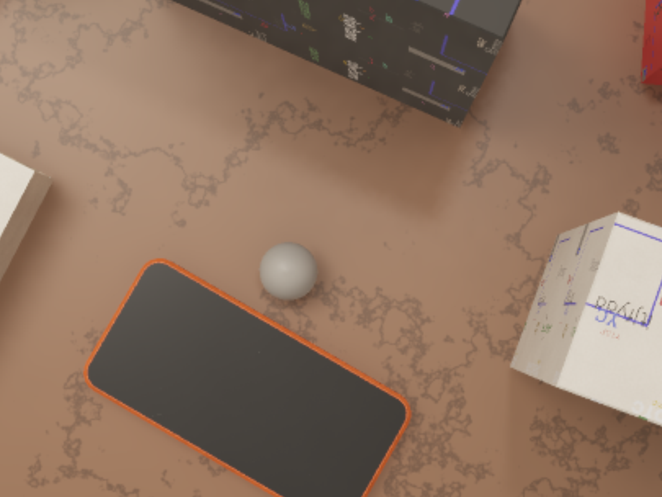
Tell me if the phone at x=247, y=393 is beyond 100 cm from the camera. Write 1 for yes and 0 for no.
Answer: 0
How far does the camera sit from the spot at pixel x=183, y=370? No need to be exact. Tell me briefly.
Answer: Around 67 cm.
Tell me the distance from the viewpoint to the spot at pixel x=527, y=44. No need to be exact. Tell me briefly.
Answer: Depth: 68 cm.
how far is it the phone at x=247, y=393 to the spot at pixel x=66, y=483
No need to be exact. Tell me briefly.
Answer: Approximately 9 cm.
Calculate the distance from the spot at pixel x=396, y=129 to the spot at pixel x=141, y=360. No need to be exact. Answer in a sentence.
Answer: I get 16 cm.
How far from the camera would you say the spot at pixel x=396, y=129 is? No need to be exact. Tell me briefly.
Answer: 68 cm.
Tell me how far into the scene the spot at pixel x=502, y=291 sits, measured from the camera. No need to be exact. Answer in a sentence.
Answer: I'd estimate 68 cm.
